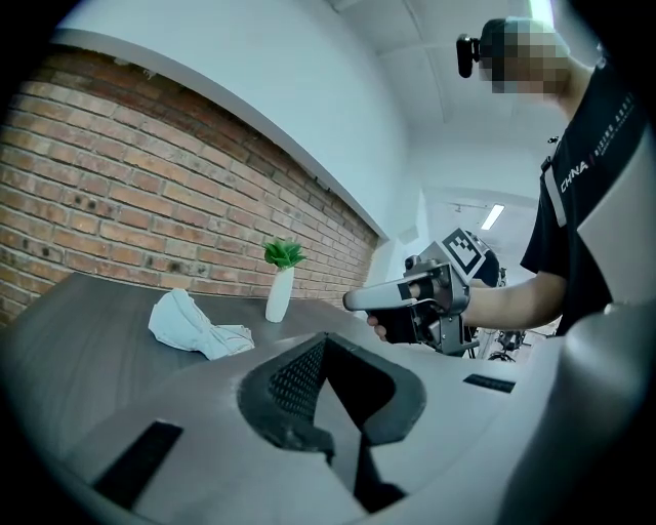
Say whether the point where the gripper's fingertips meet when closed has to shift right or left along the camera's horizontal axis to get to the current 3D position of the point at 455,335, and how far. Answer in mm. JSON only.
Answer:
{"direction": "right", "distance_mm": 147}

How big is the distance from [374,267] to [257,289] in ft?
4.011

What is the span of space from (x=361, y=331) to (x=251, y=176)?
32.74 inches

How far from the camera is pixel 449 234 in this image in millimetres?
164

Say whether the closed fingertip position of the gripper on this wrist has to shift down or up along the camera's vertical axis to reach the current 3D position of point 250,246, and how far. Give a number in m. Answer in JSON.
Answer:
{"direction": "up", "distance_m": 0.113}

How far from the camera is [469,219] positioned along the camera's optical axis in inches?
109.95

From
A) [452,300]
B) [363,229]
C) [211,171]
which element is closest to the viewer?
[452,300]

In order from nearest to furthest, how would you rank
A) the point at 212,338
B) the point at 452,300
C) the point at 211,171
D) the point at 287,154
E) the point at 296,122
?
1. the point at 452,300
2. the point at 212,338
3. the point at 211,171
4. the point at 296,122
5. the point at 287,154

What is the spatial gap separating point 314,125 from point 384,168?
0.830m

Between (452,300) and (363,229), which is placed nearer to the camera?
(452,300)

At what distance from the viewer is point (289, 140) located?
20.53 inches

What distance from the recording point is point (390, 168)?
1248 millimetres

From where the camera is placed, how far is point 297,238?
820mm

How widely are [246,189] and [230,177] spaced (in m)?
0.080

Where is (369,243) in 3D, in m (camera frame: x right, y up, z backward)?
(0.414, 0.166, -1.491)

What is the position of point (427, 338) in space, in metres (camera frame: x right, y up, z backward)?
(0.132, -0.104, -0.171)

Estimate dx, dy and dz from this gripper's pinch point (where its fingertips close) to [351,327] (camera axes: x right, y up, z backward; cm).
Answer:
(10.3, -26.4, -58.3)

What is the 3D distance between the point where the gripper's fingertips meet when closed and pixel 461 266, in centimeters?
15.9

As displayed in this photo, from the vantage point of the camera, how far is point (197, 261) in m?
0.472

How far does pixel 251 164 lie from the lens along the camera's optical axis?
21.34 inches

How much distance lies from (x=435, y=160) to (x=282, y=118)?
6.086 ft

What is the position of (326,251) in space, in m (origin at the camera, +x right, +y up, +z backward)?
(-0.007, 0.058, -1.022)

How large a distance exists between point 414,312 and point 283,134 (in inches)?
27.35

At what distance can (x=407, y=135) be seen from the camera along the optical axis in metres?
1.536

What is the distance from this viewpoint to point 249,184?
561 millimetres

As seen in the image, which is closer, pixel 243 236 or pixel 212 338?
pixel 212 338

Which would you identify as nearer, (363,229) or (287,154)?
(287,154)
